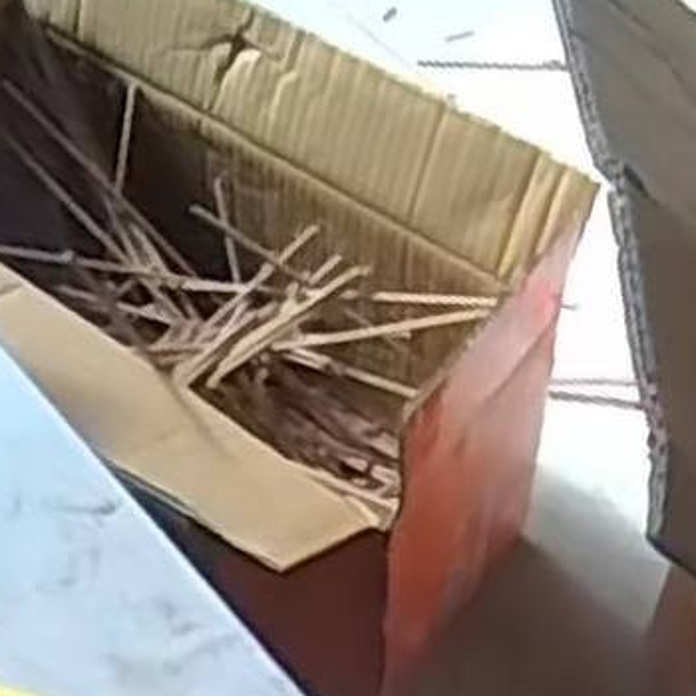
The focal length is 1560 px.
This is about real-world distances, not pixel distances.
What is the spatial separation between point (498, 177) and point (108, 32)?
27.4 centimetres

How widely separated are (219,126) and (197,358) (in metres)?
0.140

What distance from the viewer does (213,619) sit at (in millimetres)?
483

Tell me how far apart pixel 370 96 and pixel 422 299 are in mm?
118

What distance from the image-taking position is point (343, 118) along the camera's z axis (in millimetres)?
867

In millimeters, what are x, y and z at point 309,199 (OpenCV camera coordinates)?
(-23, -87, 918)

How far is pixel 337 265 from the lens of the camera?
924 millimetres

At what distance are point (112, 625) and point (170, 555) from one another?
0.028 meters

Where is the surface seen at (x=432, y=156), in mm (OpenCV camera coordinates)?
(45, -103, 836)

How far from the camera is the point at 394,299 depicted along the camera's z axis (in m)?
0.890

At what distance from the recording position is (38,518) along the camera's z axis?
503 mm

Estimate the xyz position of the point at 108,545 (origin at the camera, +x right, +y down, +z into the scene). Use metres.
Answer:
(-0.076, 0.062, 0.498)

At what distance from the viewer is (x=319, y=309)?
910mm

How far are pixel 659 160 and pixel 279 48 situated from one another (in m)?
0.406

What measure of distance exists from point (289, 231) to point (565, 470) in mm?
232

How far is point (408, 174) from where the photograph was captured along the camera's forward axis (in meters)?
0.852

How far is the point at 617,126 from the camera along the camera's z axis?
1.619 feet

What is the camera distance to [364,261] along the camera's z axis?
91.7 centimetres
